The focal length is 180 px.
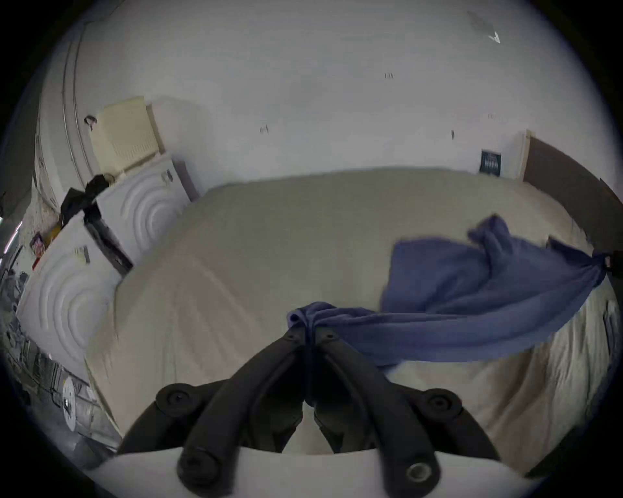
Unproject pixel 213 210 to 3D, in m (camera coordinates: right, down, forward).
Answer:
(-0.422, -0.169, 0.706)

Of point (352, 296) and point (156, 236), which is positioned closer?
point (352, 296)

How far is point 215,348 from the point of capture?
257 millimetres

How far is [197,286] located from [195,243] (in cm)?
21.4

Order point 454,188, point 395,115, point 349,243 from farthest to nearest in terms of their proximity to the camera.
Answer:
point 395,115 → point 454,188 → point 349,243

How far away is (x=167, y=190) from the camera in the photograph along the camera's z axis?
81.6 cm

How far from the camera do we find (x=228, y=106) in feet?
2.356

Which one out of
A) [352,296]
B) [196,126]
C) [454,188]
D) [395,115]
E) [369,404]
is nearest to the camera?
[369,404]

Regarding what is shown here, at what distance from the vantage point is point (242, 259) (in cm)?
41.8

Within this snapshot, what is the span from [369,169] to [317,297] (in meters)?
0.716

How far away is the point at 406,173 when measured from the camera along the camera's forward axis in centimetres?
69.5

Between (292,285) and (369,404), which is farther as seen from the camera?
(292,285)

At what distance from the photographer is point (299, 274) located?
35.3 centimetres

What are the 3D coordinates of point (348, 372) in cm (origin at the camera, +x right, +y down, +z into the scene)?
(1.5, 5.1, 6.5)

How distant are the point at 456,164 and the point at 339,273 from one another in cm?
98.7

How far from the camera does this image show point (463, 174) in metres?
0.643

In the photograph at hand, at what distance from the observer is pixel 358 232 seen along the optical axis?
421mm

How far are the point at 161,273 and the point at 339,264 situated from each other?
53.0cm

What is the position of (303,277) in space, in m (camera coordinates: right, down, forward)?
(-0.016, 0.052, 0.345)

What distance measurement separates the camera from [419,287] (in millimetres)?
258

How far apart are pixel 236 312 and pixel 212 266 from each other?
17.3 cm

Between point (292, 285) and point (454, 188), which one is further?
point (454, 188)

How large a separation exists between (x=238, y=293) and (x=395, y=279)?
0.963ft
